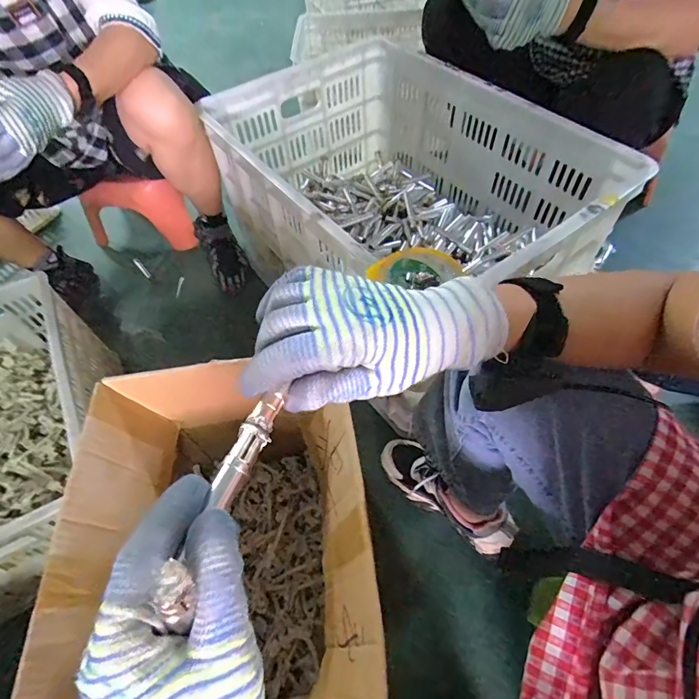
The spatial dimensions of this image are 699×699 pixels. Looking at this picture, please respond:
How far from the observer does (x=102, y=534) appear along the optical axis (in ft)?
1.433

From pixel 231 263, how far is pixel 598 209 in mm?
803

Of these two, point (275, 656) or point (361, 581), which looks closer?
point (361, 581)

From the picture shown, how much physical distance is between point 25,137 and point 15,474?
1.663 ft

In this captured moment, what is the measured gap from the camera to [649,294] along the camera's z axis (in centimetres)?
33.2

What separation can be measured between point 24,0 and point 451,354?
873 millimetres

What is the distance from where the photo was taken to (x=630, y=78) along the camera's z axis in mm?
728

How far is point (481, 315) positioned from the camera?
0.277 m

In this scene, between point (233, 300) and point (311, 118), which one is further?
point (233, 300)

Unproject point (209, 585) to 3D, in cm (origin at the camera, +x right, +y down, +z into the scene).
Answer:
(-6.3, 10.6, 18.8)

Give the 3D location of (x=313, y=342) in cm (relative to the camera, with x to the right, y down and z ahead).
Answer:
(-2.0, -0.4, 23.9)

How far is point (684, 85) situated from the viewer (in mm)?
752

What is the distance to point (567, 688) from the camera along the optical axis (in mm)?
340

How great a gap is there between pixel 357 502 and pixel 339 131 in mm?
896

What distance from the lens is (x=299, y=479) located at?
706 millimetres

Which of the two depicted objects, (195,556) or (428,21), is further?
(428,21)

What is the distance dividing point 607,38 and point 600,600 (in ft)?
2.420

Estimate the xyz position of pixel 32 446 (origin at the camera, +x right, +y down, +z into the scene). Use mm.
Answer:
(-531, 162, 705)

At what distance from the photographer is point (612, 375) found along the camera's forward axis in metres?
0.359

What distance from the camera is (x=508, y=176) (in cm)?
82.4

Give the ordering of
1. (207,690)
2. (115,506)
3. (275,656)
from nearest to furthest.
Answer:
(207,690) < (115,506) < (275,656)

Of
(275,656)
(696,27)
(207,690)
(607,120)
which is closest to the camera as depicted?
(207,690)

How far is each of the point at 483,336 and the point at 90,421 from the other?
42.0 cm
